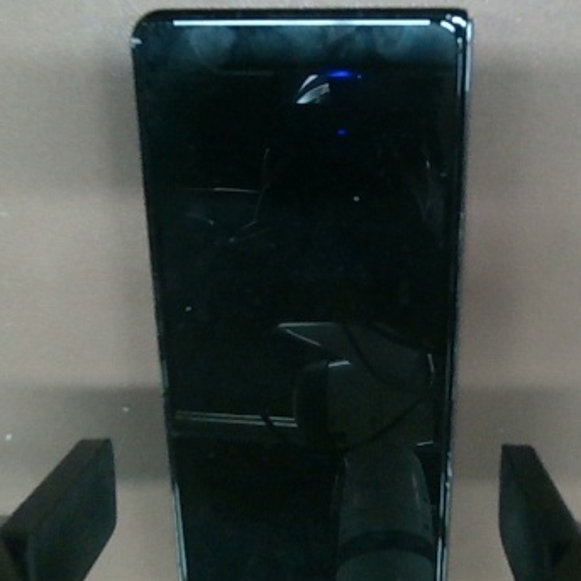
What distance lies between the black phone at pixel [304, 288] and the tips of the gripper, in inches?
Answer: 1.8 in from the fingertips.
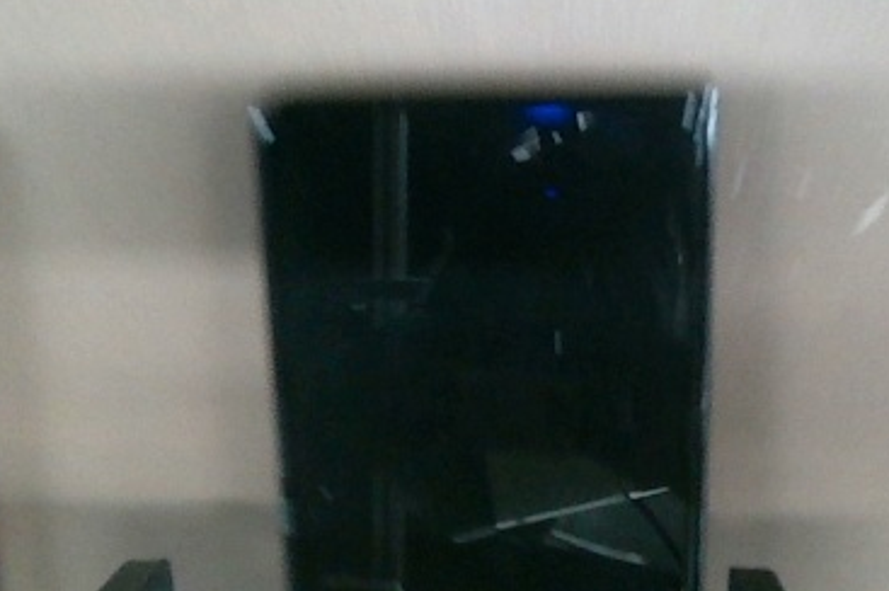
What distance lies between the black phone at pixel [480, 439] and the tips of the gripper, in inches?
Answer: 1.2 in from the fingertips.
